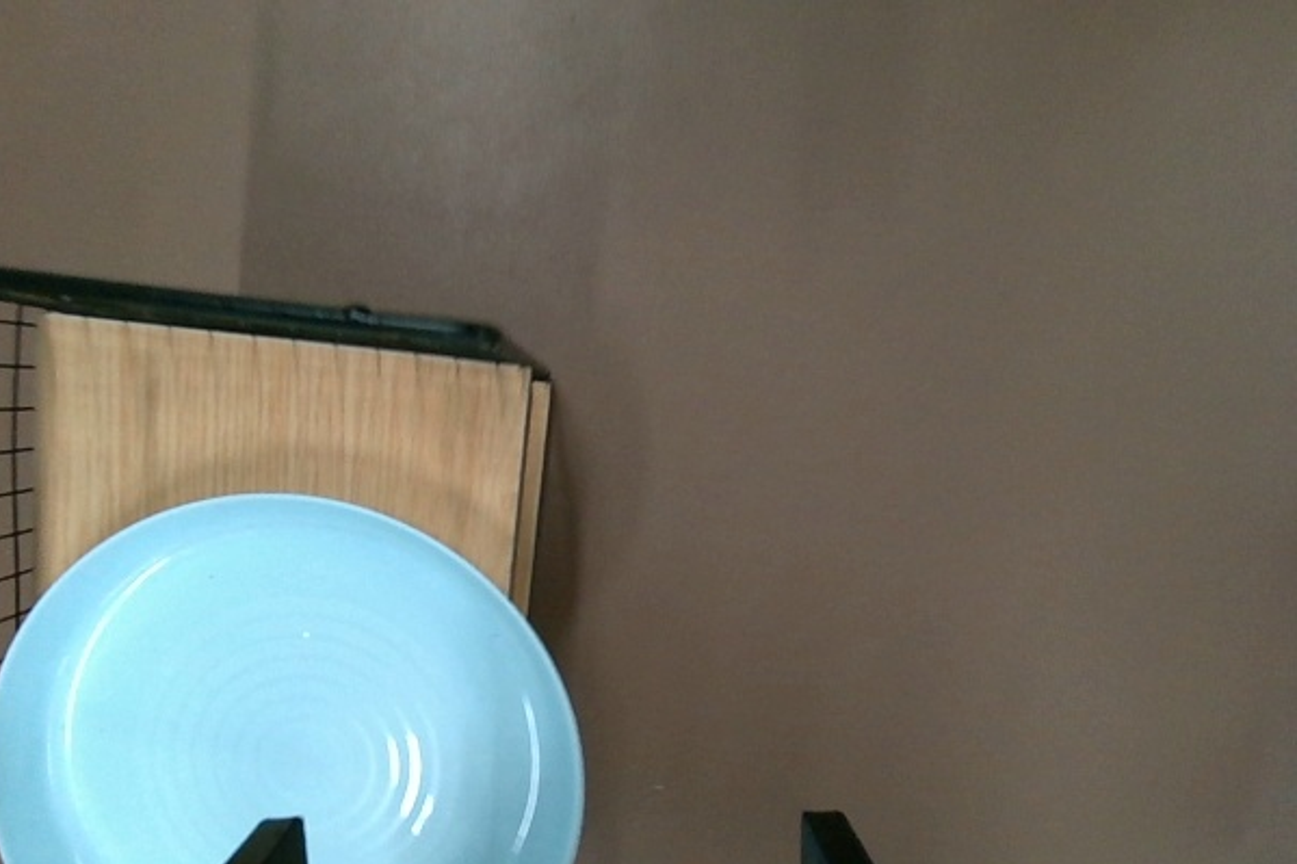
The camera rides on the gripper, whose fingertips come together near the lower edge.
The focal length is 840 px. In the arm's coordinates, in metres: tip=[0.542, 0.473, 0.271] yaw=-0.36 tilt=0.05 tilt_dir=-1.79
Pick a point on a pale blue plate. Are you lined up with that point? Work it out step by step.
Pale blue plate: at (282, 748)
Where the gripper would land: (579, 553)
Offset right in the image ~ -0.092 m
Offset up in the image ~ -0.027 m
Image right, in the arm's axes = (cos(yaw), sin(yaw)) = (cos(-0.36), sin(-0.36)) = (0.936, -0.352)
Image up, in the arm's axes = (-sin(yaw), cos(yaw)) = (0.352, 0.936)
Move = offset right * image right + offset up * image up = -0.092 * (0.936, -0.352) + (-0.027) * (0.352, 0.936) = (-0.096, 0.007) m
Target = tip + move = (0.542, 0.473) + (-0.096, 0.007) = (0.446, 0.480) m
Distance to move = sqrt((-0.096)**2 + 0.007**2) = 0.096 m
Lined up (within 0.02 m)? 0.096 >= 0.02, so no
